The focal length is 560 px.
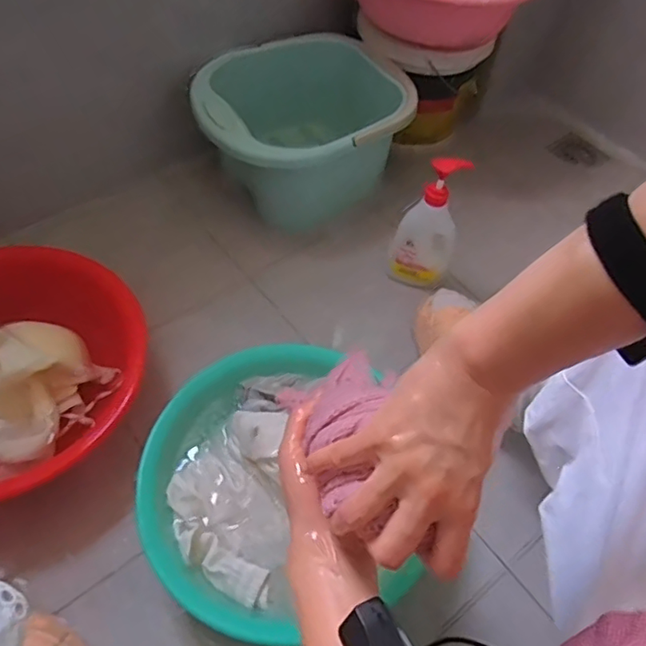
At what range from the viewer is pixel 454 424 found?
1.076 ft

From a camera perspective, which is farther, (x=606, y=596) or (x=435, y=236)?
(x=435, y=236)

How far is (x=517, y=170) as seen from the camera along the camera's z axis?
1.17 metres

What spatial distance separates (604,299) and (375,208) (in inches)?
34.18

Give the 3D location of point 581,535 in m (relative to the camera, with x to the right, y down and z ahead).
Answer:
(0.206, 0.169, 0.448)

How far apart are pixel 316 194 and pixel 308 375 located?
428mm

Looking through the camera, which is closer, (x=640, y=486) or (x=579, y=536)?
(x=640, y=486)

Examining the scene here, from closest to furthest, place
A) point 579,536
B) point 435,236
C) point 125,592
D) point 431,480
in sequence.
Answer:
point 431,480 → point 579,536 → point 125,592 → point 435,236

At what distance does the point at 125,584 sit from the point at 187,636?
0.320ft

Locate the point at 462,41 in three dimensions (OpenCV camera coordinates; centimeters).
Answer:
(24.2, -48.7, 97.4)

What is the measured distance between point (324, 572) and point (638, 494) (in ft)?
0.72

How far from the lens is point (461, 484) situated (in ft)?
1.08

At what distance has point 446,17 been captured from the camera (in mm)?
920

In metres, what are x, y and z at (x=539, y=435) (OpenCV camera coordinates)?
(0.197, 0.102, 0.512)

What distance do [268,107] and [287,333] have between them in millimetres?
470

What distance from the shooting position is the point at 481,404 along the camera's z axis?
32.7 cm

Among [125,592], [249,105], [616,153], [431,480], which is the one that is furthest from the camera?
[616,153]

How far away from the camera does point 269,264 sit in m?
0.99

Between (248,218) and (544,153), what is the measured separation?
66.6 centimetres

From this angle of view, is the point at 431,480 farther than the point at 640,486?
No

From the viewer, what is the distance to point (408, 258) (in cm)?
94.3

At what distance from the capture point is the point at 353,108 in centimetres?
108.5

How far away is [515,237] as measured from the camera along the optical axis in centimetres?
112.6
